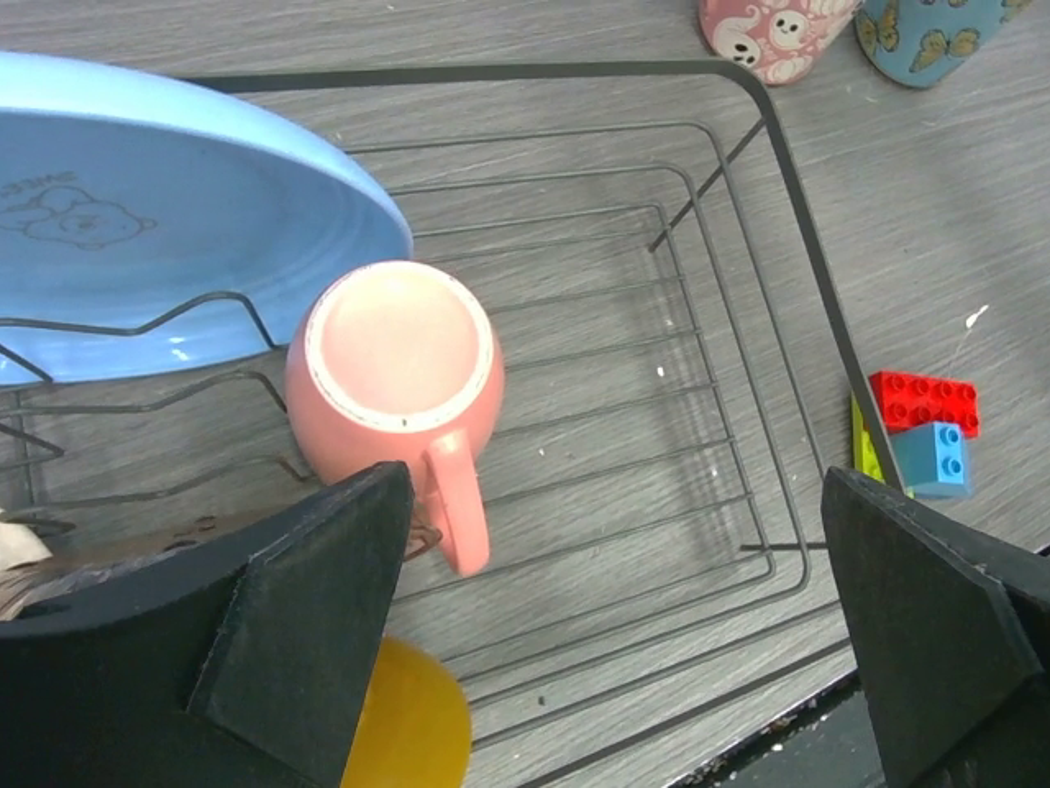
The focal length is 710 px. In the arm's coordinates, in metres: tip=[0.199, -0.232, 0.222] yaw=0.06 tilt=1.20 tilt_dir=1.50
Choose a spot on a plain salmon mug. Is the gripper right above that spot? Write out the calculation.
Plain salmon mug: pixel (397, 368)
Going straight down, the gripper lands at: (479, 561)
Error right in the picture ≈ -0.045 m
Error up in the picture ≈ 0.049 m
Picture right, in the arm's axes = (cos(yaw), sin(yaw)) = (cos(0.06), sin(0.06)) = (0.998, 0.060)
Picture up, in the arm's axes = (-sin(yaw), cos(yaw)) = (-0.060, 0.998)
Move = error right × picture right + error up × picture up = -0.045 × (0.998, 0.060) + 0.049 × (-0.060, 0.998) = (-0.048, 0.046) m
Goal = tip + move = (0.199, -0.232) + (-0.048, 0.046) = (0.151, -0.186) m
Distance to move = √((-0.048)² + 0.046²) = 0.066 m
Lined up (within 0.02 m)? 0.066 ≥ 0.02, so no
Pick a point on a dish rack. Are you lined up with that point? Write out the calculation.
Dish rack: pixel (648, 463)
Going straight down, the gripper lands at: (479, 561)
Error right in the picture ≈ 0.085 m
Error up in the picture ≈ 0.053 m
Picture right, in the arm's axes = (cos(yaw), sin(yaw)) = (cos(0.06), sin(0.06)) = (0.998, 0.060)
Picture up, in the arm's axes = (-sin(yaw), cos(yaw)) = (-0.060, 0.998)
Move = error right × picture right + error up × picture up = 0.085 × (0.998, 0.060) + 0.053 × (-0.060, 0.998) = (0.082, 0.058) m
Goal = tip + move = (0.199, -0.232) + (0.082, 0.058) = (0.281, -0.174) m
Distance to move = √(0.082² + 0.058²) = 0.100 m
Lined up (within 0.02 m)? 0.100 ≥ 0.02, so no
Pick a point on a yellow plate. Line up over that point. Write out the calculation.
Yellow plate: pixel (410, 747)
Going straight down, the gripper lands at: (479, 561)
Error right in the picture ≈ -0.031 m
Error up in the picture ≈ -0.064 m
Picture right, in the arm's axes = (cos(yaw), sin(yaw)) = (cos(0.06), sin(0.06)) = (0.998, 0.060)
Picture up, in the arm's axes = (-sin(yaw), cos(yaw)) = (-0.060, 0.998)
Move = error right × picture right + error up × picture up = -0.031 × (0.998, 0.060) + (-0.064) × (-0.060, 0.998) = (-0.027, -0.066) m
Goal = tip + move = (0.199, -0.232) + (-0.027, -0.066) = (0.172, -0.298) m
Distance to move = √((-0.027)² + (-0.066)²) = 0.071 m
Lined up before moving (within 0.02 m)? 0.071 ≥ 0.02, so no
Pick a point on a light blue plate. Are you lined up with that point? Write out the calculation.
Light blue plate: pixel (132, 192)
Going straight down, the gripper lands at: (479, 561)
Error right in the picture ≈ -0.129 m
Error up in the picture ≈ 0.099 m
Picture right, in the arm's axes = (cos(yaw), sin(yaw)) = (cos(0.06), sin(0.06)) = (0.998, 0.060)
Picture up, in the arm's axes = (-sin(yaw), cos(yaw)) = (-0.060, 0.998)
Move = error right × picture right + error up × picture up = -0.129 × (0.998, 0.060) + 0.099 × (-0.060, 0.998) = (-0.135, 0.091) m
Goal = tip + move = (0.199, -0.232) + (-0.135, 0.091) = (0.064, -0.141) m
Distance to move = √((-0.135)² + 0.091²) = 0.163 m
Lined up (within 0.02 m)? 0.163 ≥ 0.02, so no
